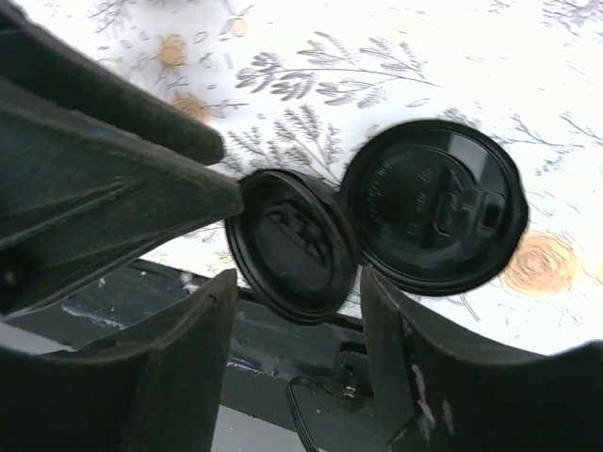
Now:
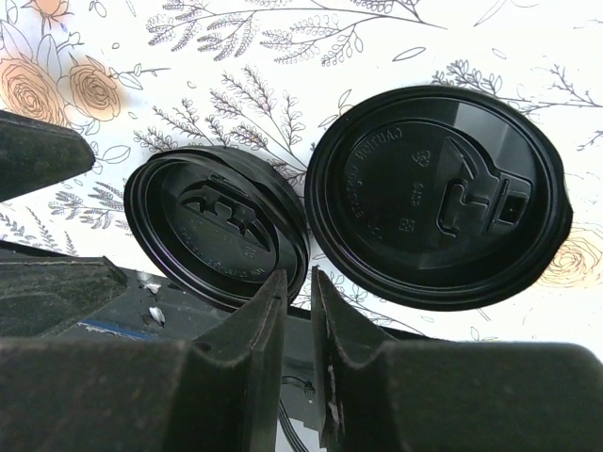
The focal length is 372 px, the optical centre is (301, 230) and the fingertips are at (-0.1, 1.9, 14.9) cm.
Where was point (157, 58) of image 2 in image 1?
[240, 97]
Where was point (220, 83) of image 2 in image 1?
[282, 116]
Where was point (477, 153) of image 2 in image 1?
[464, 172]
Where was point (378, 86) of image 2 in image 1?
[396, 123]
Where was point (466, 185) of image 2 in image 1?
[457, 195]
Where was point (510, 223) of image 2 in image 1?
[489, 228]
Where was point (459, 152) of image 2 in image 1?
[451, 170]
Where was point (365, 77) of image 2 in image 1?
[387, 116]
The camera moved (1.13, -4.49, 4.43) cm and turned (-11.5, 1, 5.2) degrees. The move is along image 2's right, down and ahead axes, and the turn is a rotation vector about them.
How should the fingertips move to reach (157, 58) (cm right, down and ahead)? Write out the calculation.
Same point in image 1: (240, 97)
Lens distortion: small
Without the rotation = (240, 97) rotated by (11.5, -1, -5.2) degrees = (210, 12)
Parallax in x = 210 - 157 = 53 px
Pixels from centre = 210 - 301 = -91 px
Depth = (focal length * move right - pixels from centre * move ahead) / parallax = (372 * 1.13 - (-91) * 4.43) / 53 = (420.36 - (-403.13)) / 53 = 823.49 / 53 = 15.5 cm
Right of the camera = (x - centre x) * depth / focal length = (157 - 301) * 15.5 / 372 = -6.0 cm
Down from the camera = (y - centre y) * depth / focal length = (58 - 230) * 15.5 / 372 = -7.2 cm
Offset = (right, down, depth) - fingertips = (-6.0, -7.2, 15.5) - (-0.1, 1.9, 14.9) = (-5.9, -9.1, 0.6) cm
If I closed now, would that point be between the fingertips? no
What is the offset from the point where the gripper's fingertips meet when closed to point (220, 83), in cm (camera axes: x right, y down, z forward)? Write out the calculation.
Same point in image 1: (282, 116)
Lens distortion: small
Without the rotation = (282, 116) rotated by (11.5, -1, -5.2) degrees = (259, 30)
Parallax in y = 30 - 83 = -53 px
Pixels from centre = 30 - 230 = -200 px
Depth = (focal length * move down - pixels from centre * move ahead) / parallax = (372 * (-4.49) - (-200) * 4.43) / (-53) = (-1670.28 - (-886)) / (-53) = -784.28 / (-53) = 14.8 cm
Right of the camera = (x - centre x) * depth / focal length = (220 - 301) * 14.8 / 372 = -3.2 cm
Down from the camera = (y - centre y) * depth / focal length = (83 - 230) * 14.8 / 372 = -5.8 cm
Offset = (right, down, depth) - fingertips = (-3.2, -5.8, 14.8) - (-0.1, 1.9, 14.9) = (-3.1, -7.7, -0.1) cm
If I closed now, would that point be between the fingertips? no
